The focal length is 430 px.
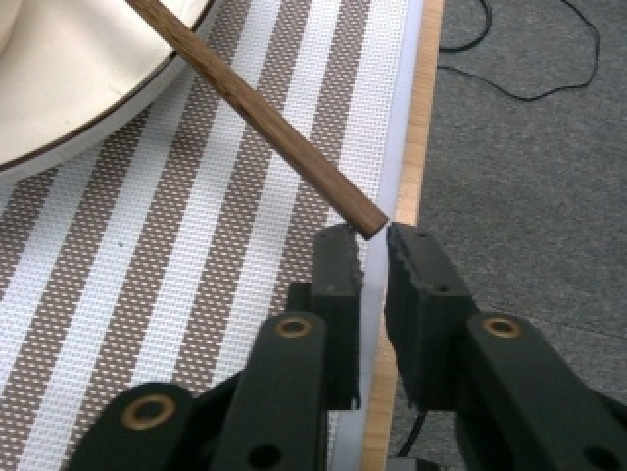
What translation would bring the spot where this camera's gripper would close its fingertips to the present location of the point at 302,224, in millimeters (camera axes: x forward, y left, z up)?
(24, 17, 10)

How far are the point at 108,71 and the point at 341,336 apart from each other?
0.407 ft

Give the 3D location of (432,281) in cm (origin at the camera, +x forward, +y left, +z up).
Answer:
(7.7, -2.2, -0.8)

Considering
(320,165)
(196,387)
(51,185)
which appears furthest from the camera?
(51,185)

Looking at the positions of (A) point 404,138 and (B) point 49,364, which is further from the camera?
(A) point 404,138

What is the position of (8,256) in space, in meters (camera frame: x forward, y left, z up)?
(0.135, 0.094, -0.006)

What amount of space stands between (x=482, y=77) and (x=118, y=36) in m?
0.915

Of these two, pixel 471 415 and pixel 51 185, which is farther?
pixel 51 185

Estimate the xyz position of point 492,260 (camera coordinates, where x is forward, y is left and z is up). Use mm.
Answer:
(787, -338, -46)

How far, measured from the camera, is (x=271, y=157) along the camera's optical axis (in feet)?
0.470

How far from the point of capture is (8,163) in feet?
0.356

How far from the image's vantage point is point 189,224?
136 mm

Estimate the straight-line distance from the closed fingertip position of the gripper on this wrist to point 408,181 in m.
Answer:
0.061

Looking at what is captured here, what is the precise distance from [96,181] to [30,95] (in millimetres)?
38

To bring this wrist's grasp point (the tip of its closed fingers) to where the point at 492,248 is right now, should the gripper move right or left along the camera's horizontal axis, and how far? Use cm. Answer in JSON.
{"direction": "right", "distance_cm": 32.8}

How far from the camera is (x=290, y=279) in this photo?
0.427 ft

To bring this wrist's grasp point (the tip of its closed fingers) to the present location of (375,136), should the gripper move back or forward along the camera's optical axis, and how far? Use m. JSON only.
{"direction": "forward", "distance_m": 0.033}

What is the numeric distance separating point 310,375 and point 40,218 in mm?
119

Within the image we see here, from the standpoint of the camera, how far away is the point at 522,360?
2.42 inches

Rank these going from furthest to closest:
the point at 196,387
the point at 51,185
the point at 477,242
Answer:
the point at 477,242, the point at 51,185, the point at 196,387

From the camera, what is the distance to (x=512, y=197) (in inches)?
32.41

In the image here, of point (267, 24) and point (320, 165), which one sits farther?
point (267, 24)

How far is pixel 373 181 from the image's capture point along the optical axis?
140mm

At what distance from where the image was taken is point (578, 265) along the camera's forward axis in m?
0.780

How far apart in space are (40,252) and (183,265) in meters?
0.045

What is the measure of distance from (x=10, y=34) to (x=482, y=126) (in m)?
0.869

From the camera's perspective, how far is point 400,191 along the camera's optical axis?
15.8cm
